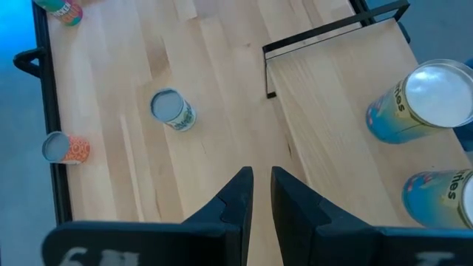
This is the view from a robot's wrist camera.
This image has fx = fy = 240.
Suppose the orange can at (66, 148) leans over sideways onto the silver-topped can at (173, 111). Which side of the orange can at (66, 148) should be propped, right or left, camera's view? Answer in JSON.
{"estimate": "right"}
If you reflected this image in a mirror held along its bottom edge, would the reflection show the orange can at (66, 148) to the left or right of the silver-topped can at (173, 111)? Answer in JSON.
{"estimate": "left"}
